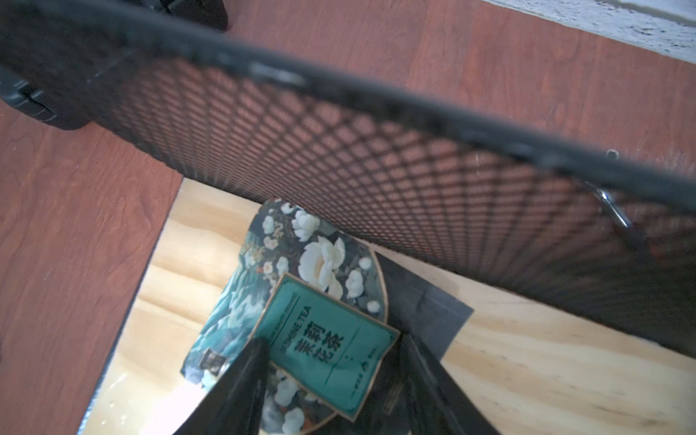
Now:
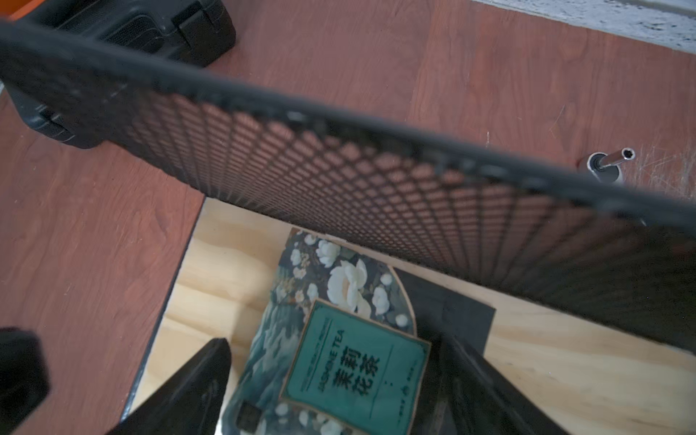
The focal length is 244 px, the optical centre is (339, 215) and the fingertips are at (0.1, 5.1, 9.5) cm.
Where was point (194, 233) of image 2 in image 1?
[171, 214]
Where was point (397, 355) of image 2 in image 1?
[361, 337]
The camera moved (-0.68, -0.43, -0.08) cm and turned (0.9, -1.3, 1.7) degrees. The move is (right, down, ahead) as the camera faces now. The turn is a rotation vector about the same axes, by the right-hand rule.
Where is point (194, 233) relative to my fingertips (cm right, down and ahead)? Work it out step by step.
Same point in image 1: (171, 214)
Lens distortion: small
Without the rotation = (171, 214) rotated by (-0.9, 1.3, -1.7) degrees = (179, 223)
Shift in x = 179 - 194 = -15 px
Pixels from centre = 179 - 339 = -160 px
Depth = (focal length × move right - pixels from centre × move ahead) / shift = (244 × (-0.68) - (-160) × (-0.08)) / (-15) = (-165.92 - 12.8) / (-15) = -178.72 / (-15) = 11.9 cm
Right of the camera = (x - centre x) × depth / focal length = (194 - 339) × 11.9 / 244 = -7.1 cm
Down from the camera = (y - centre y) × depth / focal length = (233 - 215) × 11.9 / 244 = 0.9 cm
From the fingertips = (right, down, depth) - fingertips = (-7.1, 0.9, 11.9) - (0.1, 5.1, 9.5) = (-7.2, -4.2, 2.4) cm
Would closing now pinch that exact spot? no
